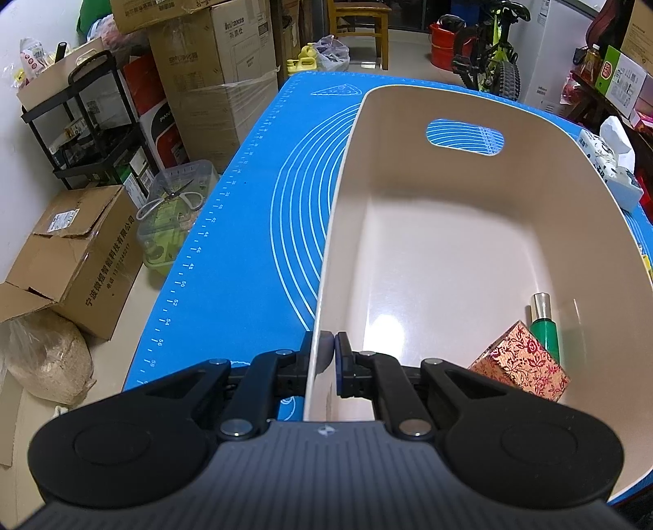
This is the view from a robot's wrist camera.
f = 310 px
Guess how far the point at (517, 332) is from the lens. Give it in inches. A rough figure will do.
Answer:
Roughly 6 in from the viewpoint.
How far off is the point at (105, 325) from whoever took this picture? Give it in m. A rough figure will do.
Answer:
It's 0.67 m away.
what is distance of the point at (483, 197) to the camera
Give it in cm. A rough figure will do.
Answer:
It's roughly 29 cm from the lens.
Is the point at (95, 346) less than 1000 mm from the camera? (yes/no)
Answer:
yes
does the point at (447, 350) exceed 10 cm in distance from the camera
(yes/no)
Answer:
yes
